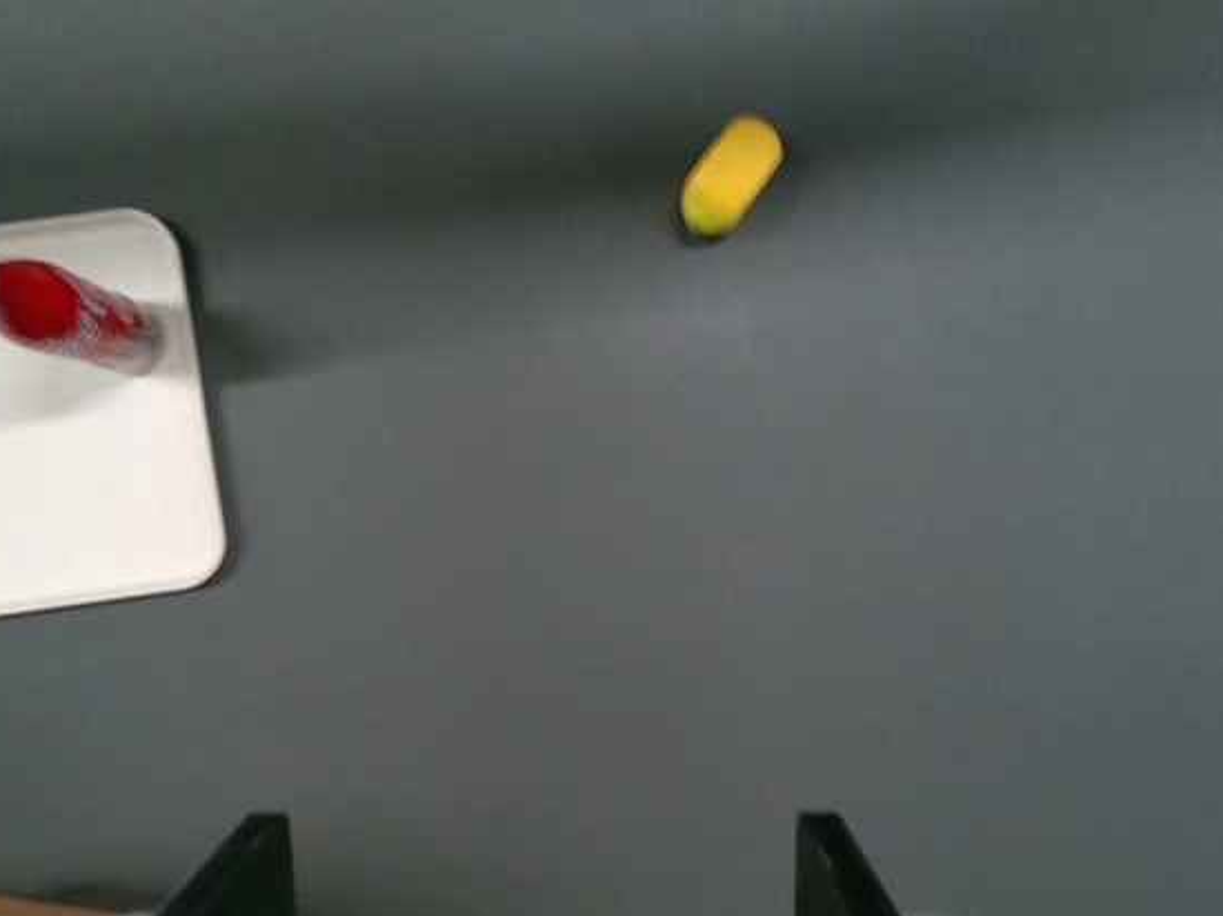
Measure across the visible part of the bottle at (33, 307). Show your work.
True size ≈ 4.7 cm
Endpoints: (19, 343), (50, 265)
Size in pixels = sqrt((50 - 19)^2 + (343 - 265)^2) = 84 px
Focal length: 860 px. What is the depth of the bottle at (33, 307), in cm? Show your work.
Depth = focal length * true size / size in pixels = 860 * 4.7 / 84 = 48.1 cm
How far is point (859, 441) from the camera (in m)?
0.634
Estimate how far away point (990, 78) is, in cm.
62.8
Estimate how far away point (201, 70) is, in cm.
59.2
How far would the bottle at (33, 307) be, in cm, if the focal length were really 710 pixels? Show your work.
Depth = focal length * true size / size in pixels = 710 * 4.7 / 84 = 39.7 cm
